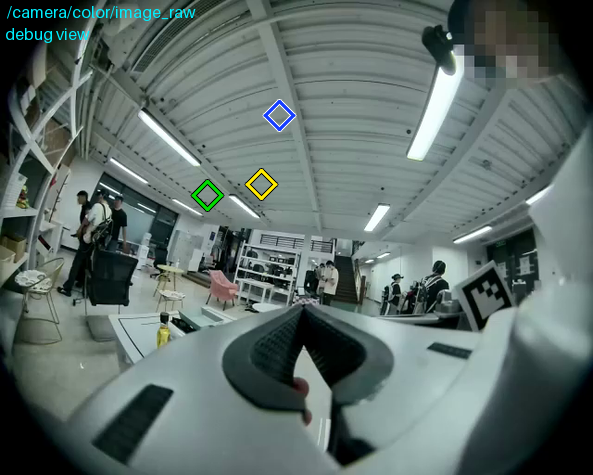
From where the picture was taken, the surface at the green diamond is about 12.0 feet away.
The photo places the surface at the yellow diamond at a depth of 9.3 feet.
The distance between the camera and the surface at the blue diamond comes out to 4.4 feet.
